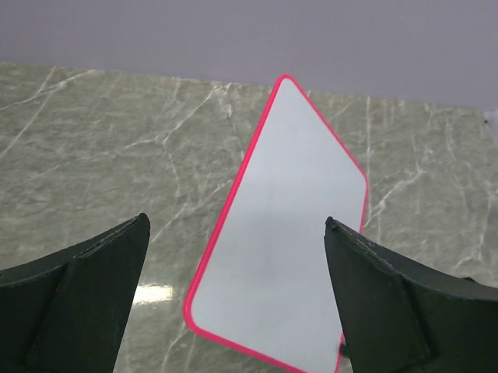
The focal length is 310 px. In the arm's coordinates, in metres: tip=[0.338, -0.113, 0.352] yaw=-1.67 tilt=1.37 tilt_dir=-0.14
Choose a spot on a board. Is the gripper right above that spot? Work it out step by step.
Board: at (237, 220)
Where the gripper would land: (203, 281)
Error right in the picture ≈ 0.031 m
Error up in the picture ≈ 0.067 m
Picture right, in the arm's axes = (cos(yaw), sin(yaw)) = (cos(-1.67), sin(-1.67)) = (-0.099, -0.995)
Picture up, in the arm's axes = (-sin(yaw), cos(yaw)) = (0.995, -0.099)
Move = error right × picture right + error up × picture up = 0.031 × (-0.099, -0.995) + 0.067 × (0.995, -0.099) = (0.064, -0.037) m
Target = tip + move = (0.338, -0.113) + (0.064, -0.037) = (0.402, -0.150) m
Distance to move = √(0.064² + (-0.037)²) = 0.074 m
Lined up (within 0.02 m)? 0.074 ≥ 0.02, so no
